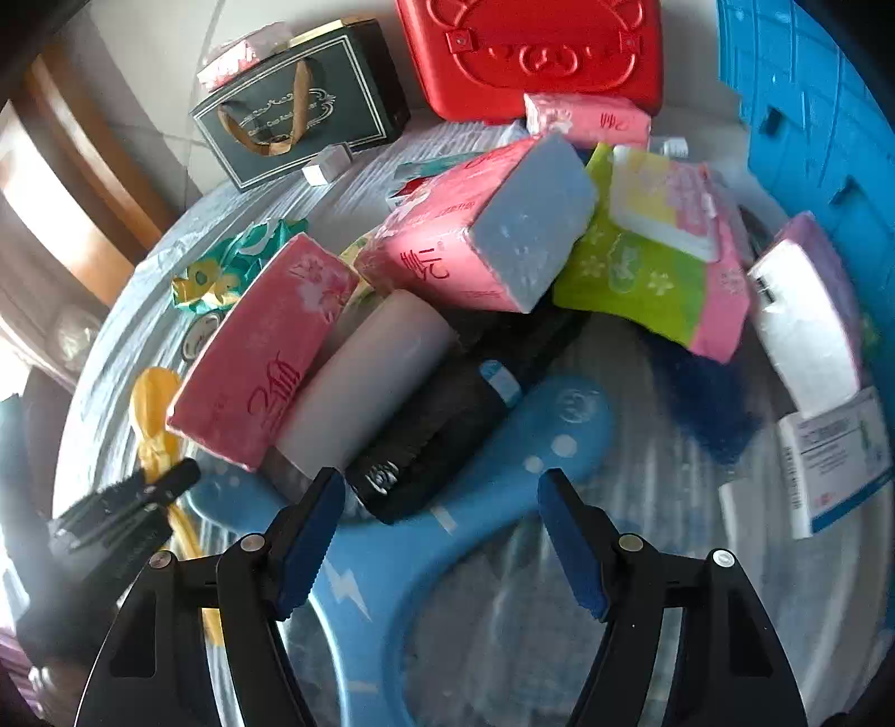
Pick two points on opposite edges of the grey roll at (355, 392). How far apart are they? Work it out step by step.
Actual size ≈ 8.8 cm
Opposite edges: (292, 463), (433, 307)
Size in pixels = √((433 − 292)² + (463 − 307)²) = 210 px
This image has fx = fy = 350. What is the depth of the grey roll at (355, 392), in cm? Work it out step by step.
Distance from the camera = focal length × actual size / size in pixels = 350 × 8.8 / 210 = 14.7 cm
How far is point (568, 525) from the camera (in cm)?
8.1
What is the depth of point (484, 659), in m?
0.112
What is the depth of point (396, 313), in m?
0.144
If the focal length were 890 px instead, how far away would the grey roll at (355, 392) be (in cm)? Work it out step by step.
Distance from the camera = focal length × actual size / size in pixels = 890 × 8.8 / 210 = 37.3 cm
